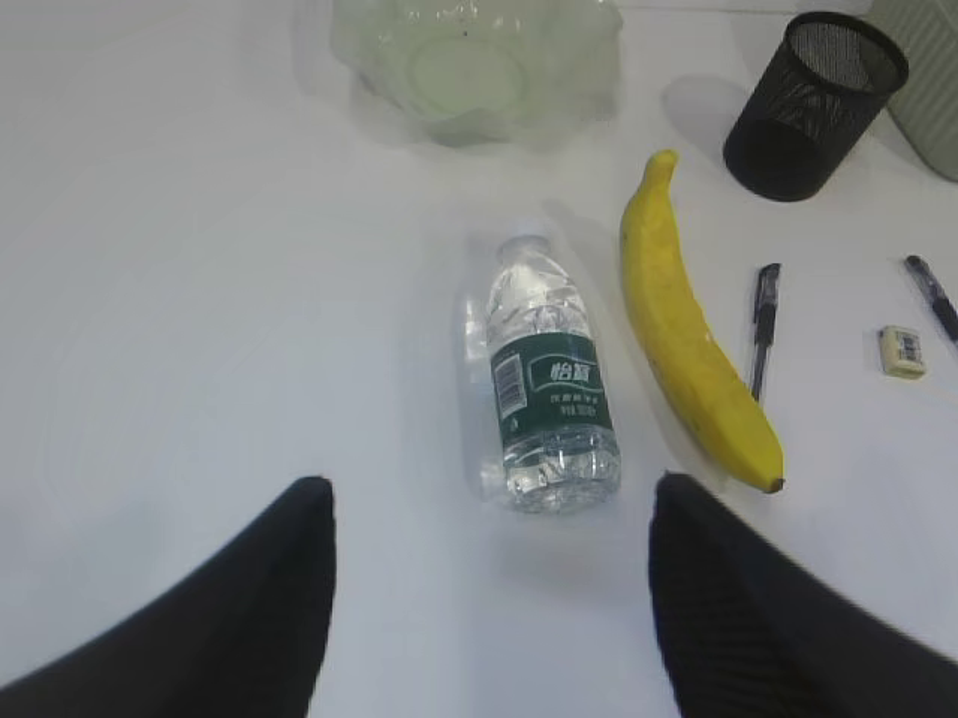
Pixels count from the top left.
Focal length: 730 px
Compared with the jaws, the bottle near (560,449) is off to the right.
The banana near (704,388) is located 31.4 centimetres from the end effector's fingertips.
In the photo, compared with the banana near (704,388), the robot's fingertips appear lower.
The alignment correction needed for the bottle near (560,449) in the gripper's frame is 3.6 centimetres right and 10.8 centimetres down.
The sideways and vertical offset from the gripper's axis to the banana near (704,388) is 12.1 centimetres right and 10.2 centimetres down.
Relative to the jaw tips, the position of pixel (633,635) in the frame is lower.
